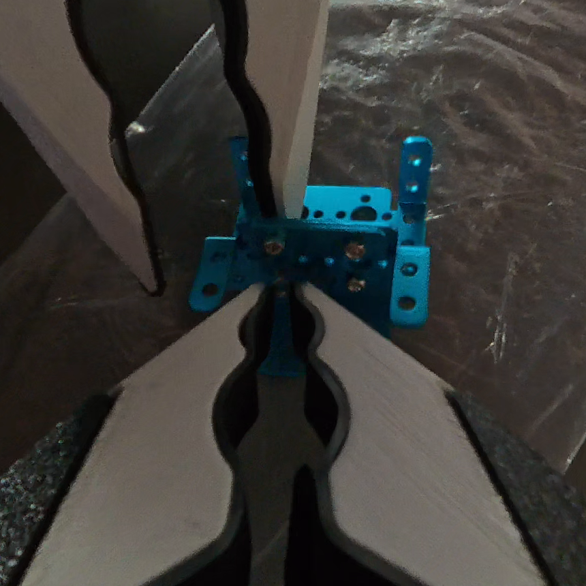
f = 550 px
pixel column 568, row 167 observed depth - 18.1 cm
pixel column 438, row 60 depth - 19.5 cm
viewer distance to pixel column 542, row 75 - 19.2 cm
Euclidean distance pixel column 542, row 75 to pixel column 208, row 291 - 13.5 cm
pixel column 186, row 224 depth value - 18.1 cm
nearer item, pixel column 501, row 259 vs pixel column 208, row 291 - pixel column 208, row 291
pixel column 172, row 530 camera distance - 6.9 cm
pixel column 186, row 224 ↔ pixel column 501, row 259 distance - 10.1 cm
